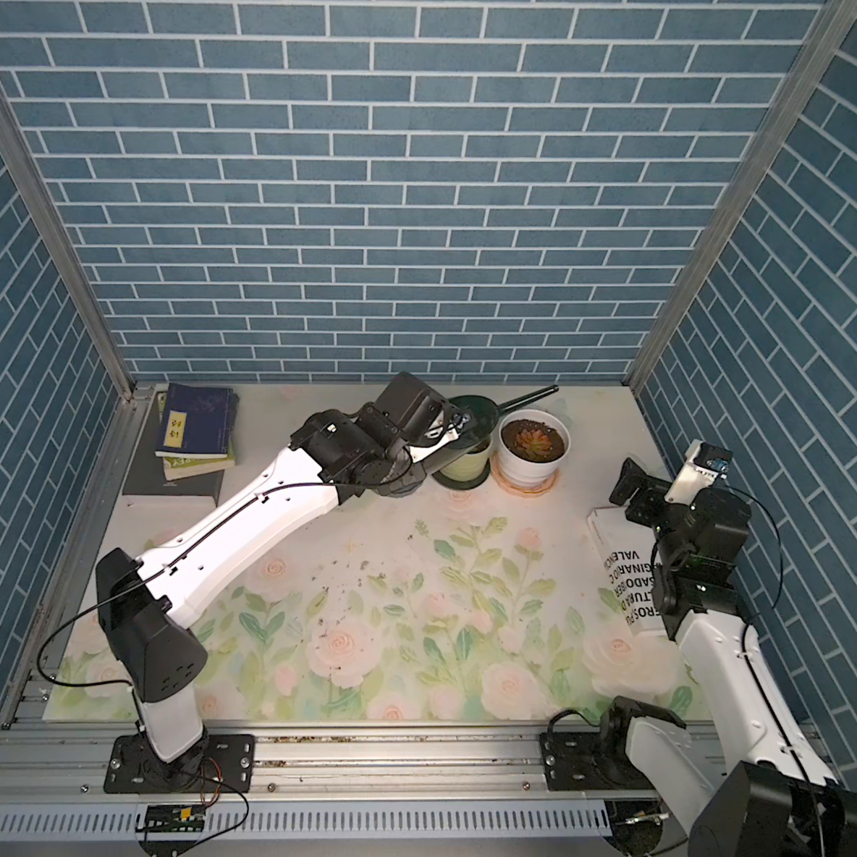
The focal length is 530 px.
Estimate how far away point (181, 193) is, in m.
0.922
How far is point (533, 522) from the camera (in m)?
1.018
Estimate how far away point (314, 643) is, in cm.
86.3
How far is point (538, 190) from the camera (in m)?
0.922
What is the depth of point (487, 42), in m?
0.753
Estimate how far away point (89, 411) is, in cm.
112.5
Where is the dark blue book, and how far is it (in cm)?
(186, 404), 108.7 cm
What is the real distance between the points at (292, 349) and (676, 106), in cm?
80.4
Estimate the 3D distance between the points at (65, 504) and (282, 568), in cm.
45.1
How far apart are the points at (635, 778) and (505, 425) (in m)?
0.575
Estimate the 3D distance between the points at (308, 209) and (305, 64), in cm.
22.0
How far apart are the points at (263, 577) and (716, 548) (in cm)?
67.4
